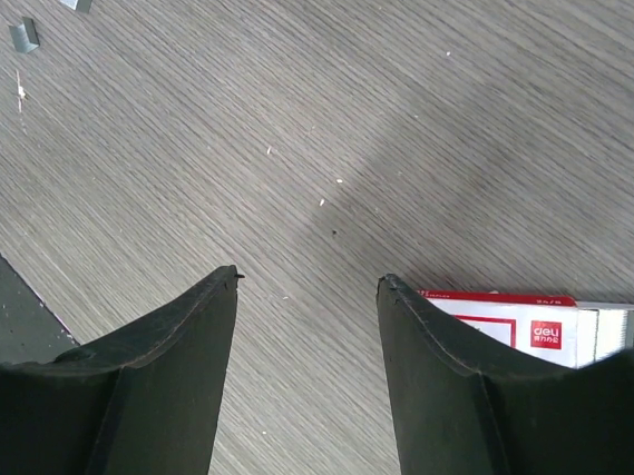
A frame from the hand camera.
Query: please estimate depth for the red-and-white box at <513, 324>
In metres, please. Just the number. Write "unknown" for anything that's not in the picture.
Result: 0.162
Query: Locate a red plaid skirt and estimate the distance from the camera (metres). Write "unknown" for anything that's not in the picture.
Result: unknown
